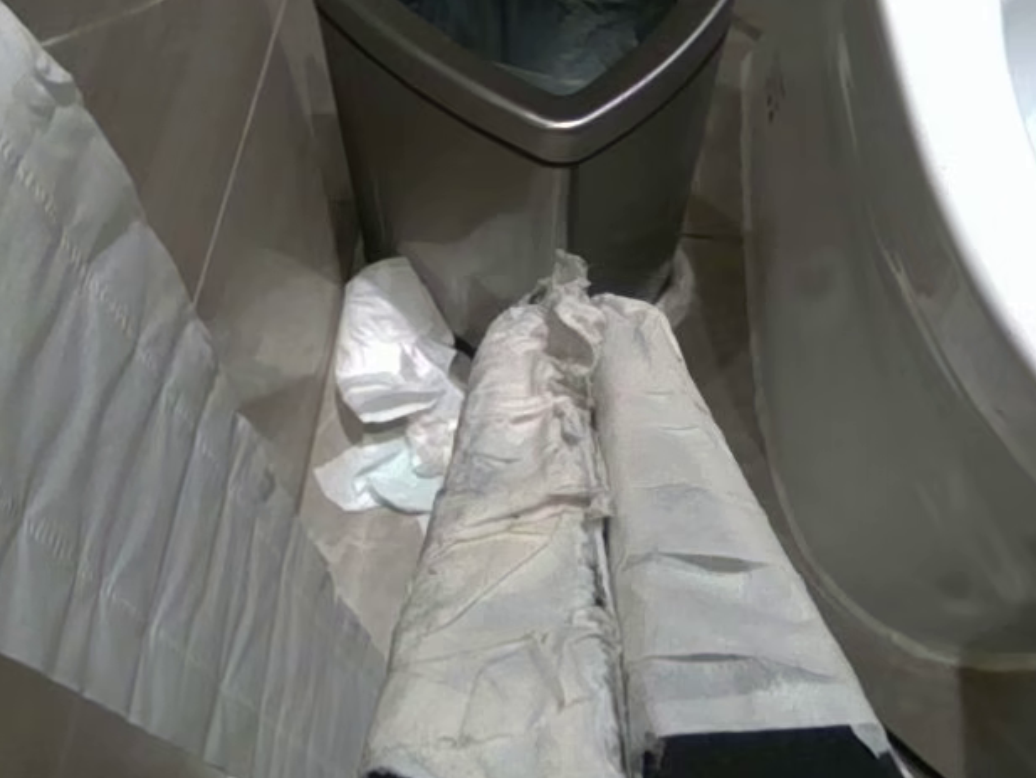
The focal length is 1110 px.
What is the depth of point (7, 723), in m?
0.396
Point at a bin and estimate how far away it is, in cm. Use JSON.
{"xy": [526, 5], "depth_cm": 71.3}
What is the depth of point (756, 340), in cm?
87.2
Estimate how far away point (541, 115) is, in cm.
58.3
